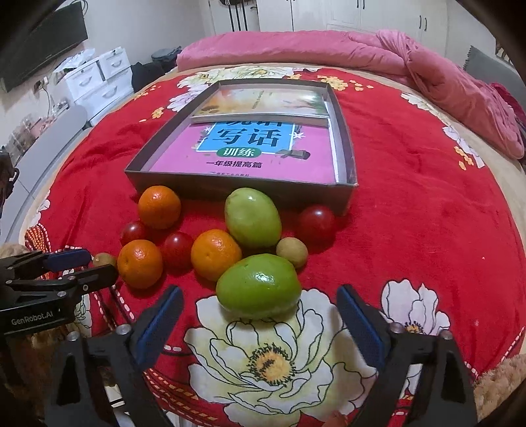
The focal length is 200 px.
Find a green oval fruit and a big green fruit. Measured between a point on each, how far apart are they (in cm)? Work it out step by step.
Green oval fruit: pixel (262, 286), depth: about 11.2 cm
Big green fruit: pixel (252, 220), depth: about 13.7 cm
Difference across the image: about 4.0 cm
Depth difference = 13.7 - 11.2 = 2.5 cm
Straight-line distance = sqrt(difference across the image^2 + depth difference^2) = sqrt(4.0^2 + 2.5^2) = 4.7 cm
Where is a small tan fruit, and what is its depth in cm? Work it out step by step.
Location: (289, 248)
Edges: (279, 241), (306, 260)
Size in pixels = sqrt((306 - 279)^2 + (260 - 241)^2) = 33 px
Real size: about 2.4 cm
Depth = focal length * real size / size in pixels = 200 * 2.4 / 33 = 14.5 cm
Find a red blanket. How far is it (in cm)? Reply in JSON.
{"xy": [428, 245], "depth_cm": 13.2}
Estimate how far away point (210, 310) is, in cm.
13.2
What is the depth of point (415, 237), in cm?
13.8
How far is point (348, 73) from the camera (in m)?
0.363
